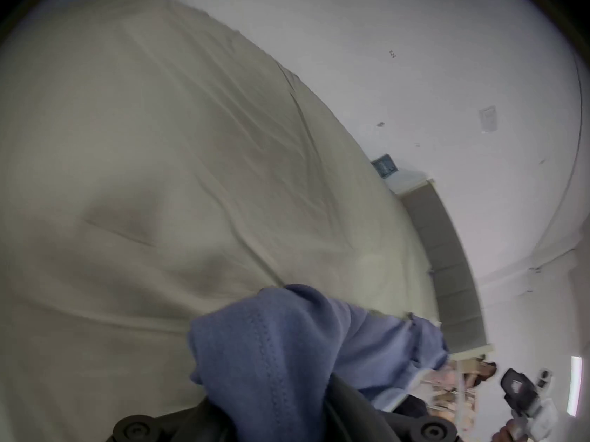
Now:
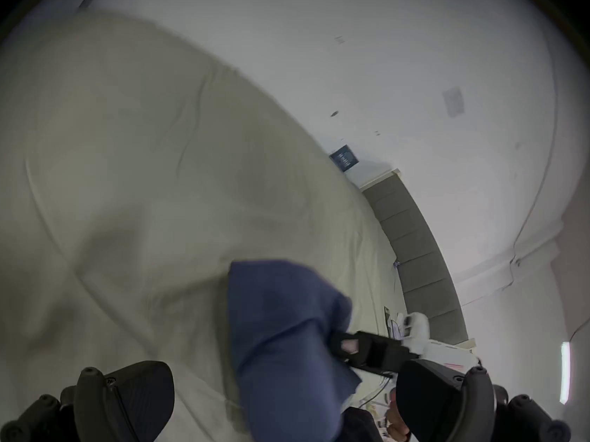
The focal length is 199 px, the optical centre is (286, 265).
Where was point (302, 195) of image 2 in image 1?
[376, 226]
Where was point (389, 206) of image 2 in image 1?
[424, 215]
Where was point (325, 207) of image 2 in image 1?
[386, 230]
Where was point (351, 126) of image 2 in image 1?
[394, 138]
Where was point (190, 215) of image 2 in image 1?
[345, 268]
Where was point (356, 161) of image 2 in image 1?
[395, 169]
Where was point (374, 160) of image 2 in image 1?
[411, 169]
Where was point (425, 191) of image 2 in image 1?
[456, 199]
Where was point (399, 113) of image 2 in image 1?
[438, 127]
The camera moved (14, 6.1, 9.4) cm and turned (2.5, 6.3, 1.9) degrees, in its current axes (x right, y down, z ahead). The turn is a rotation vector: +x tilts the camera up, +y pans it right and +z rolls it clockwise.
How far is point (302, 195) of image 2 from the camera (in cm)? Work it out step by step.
Match in image 1: (376, 226)
Lens distortion: too large to triangulate
Estimated depth: about 40.2 cm
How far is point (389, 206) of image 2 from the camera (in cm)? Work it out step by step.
Match in image 1: (424, 215)
Lens distortion: too large to triangulate
Estimated depth: about 112.6 cm
